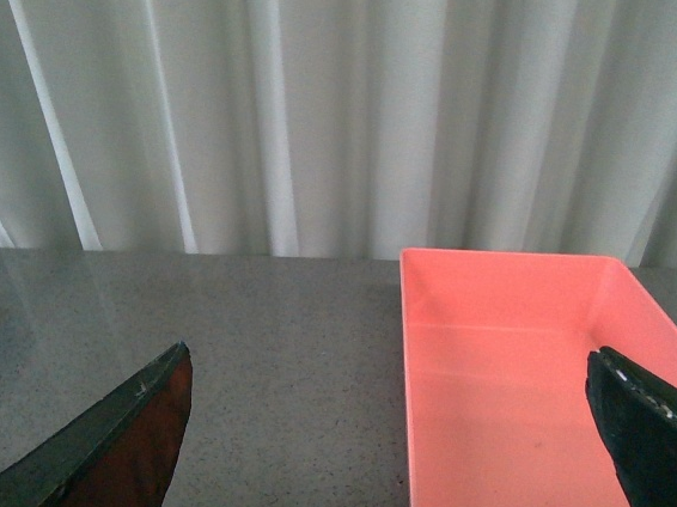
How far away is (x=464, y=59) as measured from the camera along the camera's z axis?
1.969 ft

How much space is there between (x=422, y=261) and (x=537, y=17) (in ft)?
1.036

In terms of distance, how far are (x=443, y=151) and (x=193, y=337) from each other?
0.408 m

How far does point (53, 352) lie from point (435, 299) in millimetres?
458

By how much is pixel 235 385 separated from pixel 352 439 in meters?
0.142

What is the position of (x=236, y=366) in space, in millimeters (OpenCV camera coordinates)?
(-113, 125, 529)

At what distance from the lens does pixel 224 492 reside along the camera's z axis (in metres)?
0.395

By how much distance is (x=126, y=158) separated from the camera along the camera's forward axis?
2.344ft

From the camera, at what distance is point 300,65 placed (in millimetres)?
599

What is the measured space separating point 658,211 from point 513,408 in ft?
1.295

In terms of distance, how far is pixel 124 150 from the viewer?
70.8 cm

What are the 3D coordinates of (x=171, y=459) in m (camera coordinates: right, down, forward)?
(-0.032, 0.040, 0.092)

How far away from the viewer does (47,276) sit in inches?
27.73

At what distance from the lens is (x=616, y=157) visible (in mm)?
640

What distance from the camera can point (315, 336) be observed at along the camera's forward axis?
22.59 inches

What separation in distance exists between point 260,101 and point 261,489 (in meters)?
0.480

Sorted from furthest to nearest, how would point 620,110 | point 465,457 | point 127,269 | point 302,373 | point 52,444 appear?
point 127,269, point 620,110, point 302,373, point 465,457, point 52,444

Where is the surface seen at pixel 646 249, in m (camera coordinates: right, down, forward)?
(0.463, -0.006, 0.707)

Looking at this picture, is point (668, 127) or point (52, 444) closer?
point (52, 444)

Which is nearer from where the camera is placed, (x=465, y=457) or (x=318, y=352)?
(x=465, y=457)

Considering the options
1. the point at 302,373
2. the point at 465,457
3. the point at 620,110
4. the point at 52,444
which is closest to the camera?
the point at 52,444

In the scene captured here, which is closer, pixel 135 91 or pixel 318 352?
pixel 318 352

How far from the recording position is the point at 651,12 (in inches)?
21.81
